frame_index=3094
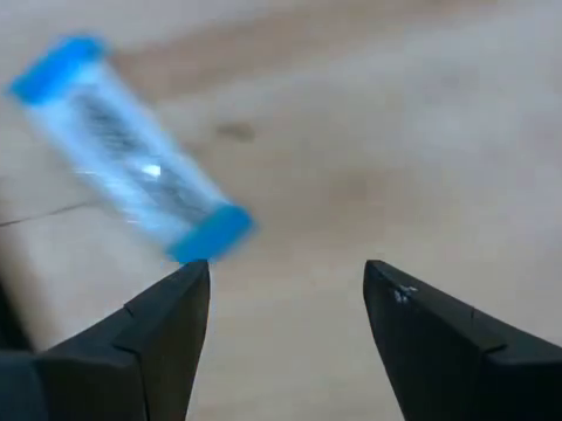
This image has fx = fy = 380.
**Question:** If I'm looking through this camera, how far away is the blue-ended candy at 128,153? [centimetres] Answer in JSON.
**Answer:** {"answer_cm": 14}

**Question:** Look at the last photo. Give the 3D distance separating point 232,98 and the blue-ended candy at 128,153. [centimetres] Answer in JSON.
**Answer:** {"answer_cm": 5}

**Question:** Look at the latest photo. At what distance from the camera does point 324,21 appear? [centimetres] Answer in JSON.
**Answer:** {"answer_cm": 13}

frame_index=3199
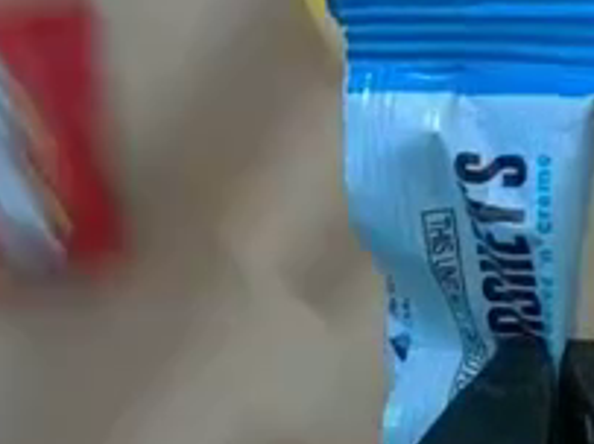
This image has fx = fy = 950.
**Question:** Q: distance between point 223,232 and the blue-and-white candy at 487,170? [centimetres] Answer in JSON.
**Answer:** {"answer_cm": 21}

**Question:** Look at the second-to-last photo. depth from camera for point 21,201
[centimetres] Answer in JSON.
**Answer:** {"answer_cm": 15}

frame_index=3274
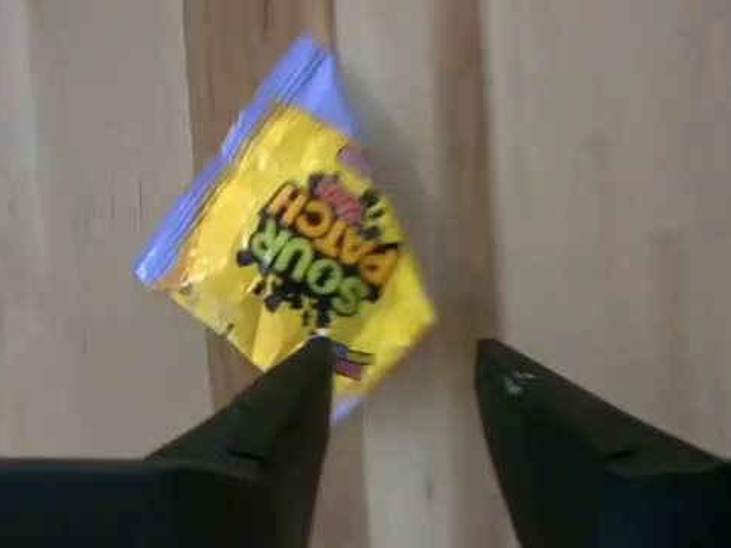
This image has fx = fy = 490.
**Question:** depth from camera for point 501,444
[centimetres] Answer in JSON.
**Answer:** {"answer_cm": 9}

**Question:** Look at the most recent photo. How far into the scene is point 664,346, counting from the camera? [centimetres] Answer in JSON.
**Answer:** {"answer_cm": 15}

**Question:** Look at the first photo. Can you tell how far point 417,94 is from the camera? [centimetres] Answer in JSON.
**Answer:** {"answer_cm": 14}

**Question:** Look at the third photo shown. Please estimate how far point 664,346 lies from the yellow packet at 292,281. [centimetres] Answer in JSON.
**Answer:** {"answer_cm": 12}

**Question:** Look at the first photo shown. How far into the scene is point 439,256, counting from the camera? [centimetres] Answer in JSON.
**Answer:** {"answer_cm": 15}

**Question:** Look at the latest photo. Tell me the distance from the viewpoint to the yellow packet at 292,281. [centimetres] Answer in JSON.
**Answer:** {"answer_cm": 13}

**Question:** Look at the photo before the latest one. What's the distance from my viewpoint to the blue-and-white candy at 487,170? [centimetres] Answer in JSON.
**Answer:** {"answer_cm": 10}

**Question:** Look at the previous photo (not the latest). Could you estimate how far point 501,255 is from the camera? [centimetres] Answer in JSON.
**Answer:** {"answer_cm": 10}

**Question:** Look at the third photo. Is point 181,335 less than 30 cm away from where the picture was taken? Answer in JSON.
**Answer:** {"answer": true}

